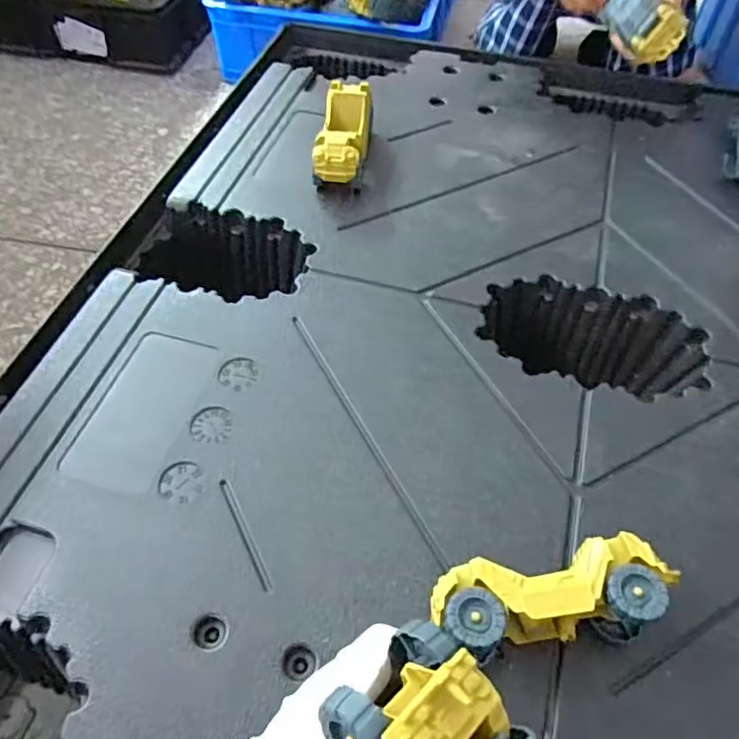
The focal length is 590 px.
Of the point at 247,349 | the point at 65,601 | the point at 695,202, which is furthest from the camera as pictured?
the point at 695,202

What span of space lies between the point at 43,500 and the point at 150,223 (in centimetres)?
36.2

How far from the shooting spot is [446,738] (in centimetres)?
22.4

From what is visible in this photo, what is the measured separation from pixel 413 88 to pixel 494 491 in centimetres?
62.4

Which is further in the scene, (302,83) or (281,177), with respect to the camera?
(302,83)

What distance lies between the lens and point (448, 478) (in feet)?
1.635

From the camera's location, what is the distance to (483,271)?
0.644 m

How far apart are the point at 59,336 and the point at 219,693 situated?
373mm

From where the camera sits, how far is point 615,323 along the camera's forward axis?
2.114ft

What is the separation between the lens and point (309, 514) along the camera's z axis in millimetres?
482

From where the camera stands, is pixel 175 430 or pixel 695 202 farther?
pixel 695 202

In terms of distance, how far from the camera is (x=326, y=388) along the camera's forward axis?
1.821 ft

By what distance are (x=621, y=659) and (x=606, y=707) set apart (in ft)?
0.115

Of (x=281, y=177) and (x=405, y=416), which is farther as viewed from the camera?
(x=281, y=177)

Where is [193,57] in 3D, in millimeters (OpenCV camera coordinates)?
(-337, -597, 1143)

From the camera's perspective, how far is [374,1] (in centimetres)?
93.3

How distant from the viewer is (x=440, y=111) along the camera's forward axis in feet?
2.721

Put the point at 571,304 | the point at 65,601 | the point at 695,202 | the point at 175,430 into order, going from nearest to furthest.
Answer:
1. the point at 65,601
2. the point at 175,430
3. the point at 571,304
4. the point at 695,202

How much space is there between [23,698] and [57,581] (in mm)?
158

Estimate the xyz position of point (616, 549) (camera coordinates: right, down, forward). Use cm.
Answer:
(17.6, 12.8, 41.5)

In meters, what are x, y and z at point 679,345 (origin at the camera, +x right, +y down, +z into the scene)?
(0.326, -0.025, 0.622)

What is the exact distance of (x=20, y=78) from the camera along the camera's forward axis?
1129 mm

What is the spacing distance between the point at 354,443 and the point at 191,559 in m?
0.165
